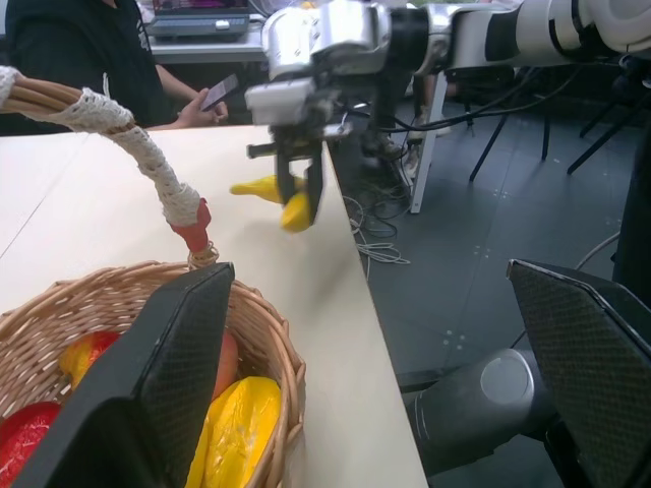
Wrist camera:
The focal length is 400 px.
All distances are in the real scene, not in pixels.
How long would a straight line from pixel (265, 464) to pixel (16, 416) be? -> They're about 164 mm apart.
whats closer to the camera pixel (104, 110) or pixel (263, 380) -> Pixel (104, 110) is nearer.
Check which of pixel (308, 329) and pixel (16, 416) is farther from the camera. -> It's pixel (308, 329).
How far is pixel (373, 103) from me, looking through this camera? -> It's roughly 369 mm from the lens.
Is pixel (265, 464) in excess of 200 mm from the lens? -> no
Distance from camera to pixel (288, 364): does it exceed 100 mm? -> yes
How far are pixel (104, 110) and pixel (308, 329) from each other? -> Roughly 252 mm in a straight line.
